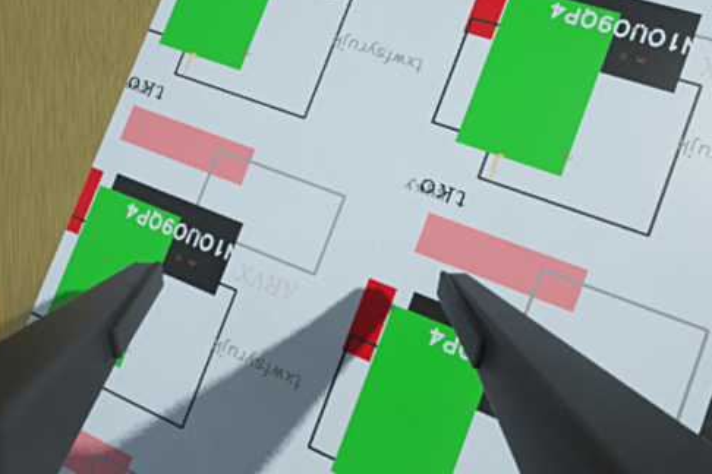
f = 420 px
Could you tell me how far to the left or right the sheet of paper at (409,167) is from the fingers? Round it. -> right: 4 cm
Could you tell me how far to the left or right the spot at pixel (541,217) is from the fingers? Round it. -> right: 7 cm
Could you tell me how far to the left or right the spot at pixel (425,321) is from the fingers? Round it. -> right: 4 cm
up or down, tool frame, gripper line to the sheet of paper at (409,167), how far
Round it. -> up: 2 cm
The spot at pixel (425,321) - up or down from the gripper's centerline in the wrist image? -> down
